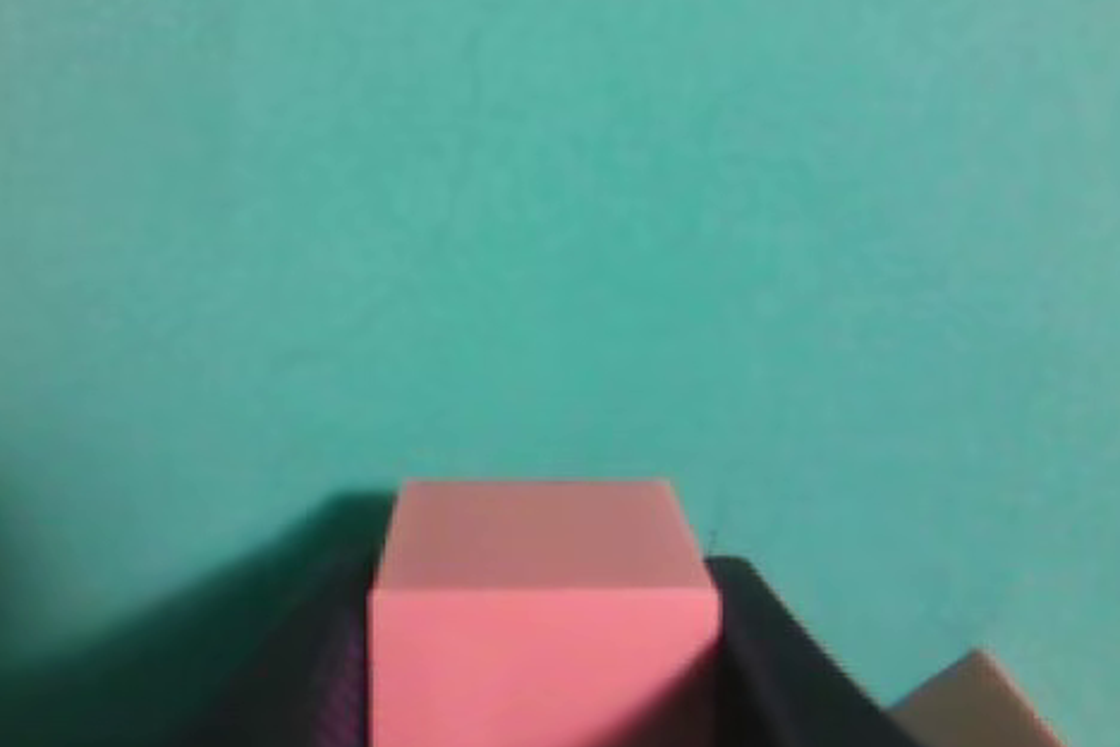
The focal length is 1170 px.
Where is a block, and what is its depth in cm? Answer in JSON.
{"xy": [544, 614], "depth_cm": 10.2}
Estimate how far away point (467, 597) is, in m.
0.10
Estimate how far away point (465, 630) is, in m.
0.10
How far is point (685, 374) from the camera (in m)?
0.14
